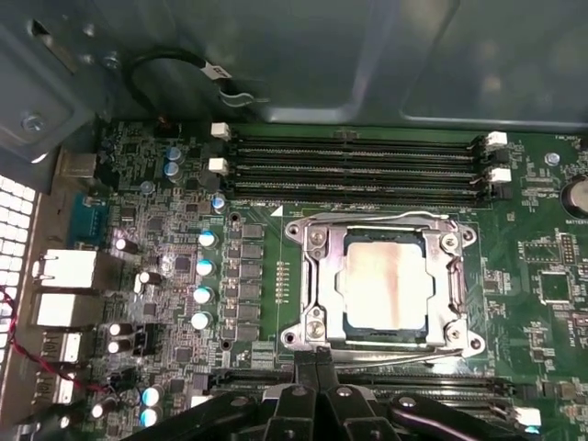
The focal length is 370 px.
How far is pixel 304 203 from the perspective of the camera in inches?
7.87

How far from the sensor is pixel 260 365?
7.12 inches

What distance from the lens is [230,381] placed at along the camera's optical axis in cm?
17.2

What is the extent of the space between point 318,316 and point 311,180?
0.072 m

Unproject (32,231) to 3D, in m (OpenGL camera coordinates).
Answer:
(-0.115, -0.003, -0.160)

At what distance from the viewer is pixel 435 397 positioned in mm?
173

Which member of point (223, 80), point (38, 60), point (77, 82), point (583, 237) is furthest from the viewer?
point (583, 237)

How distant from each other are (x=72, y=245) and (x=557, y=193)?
0.861ft

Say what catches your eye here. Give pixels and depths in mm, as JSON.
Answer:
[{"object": "cpu cover", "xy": [317, 277], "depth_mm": 186}, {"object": "green motherboard", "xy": [542, 249], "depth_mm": 195}]

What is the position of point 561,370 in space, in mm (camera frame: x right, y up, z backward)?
(136, -74, -181)

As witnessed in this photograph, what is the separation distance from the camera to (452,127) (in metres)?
0.208

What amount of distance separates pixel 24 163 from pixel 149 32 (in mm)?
77

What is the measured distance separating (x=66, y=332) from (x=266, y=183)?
0.400 feet

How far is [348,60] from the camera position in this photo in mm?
161

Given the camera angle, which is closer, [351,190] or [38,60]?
[38,60]

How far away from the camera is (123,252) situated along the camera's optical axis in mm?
193

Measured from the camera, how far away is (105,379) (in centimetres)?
17.8

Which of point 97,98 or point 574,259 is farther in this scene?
point 574,259
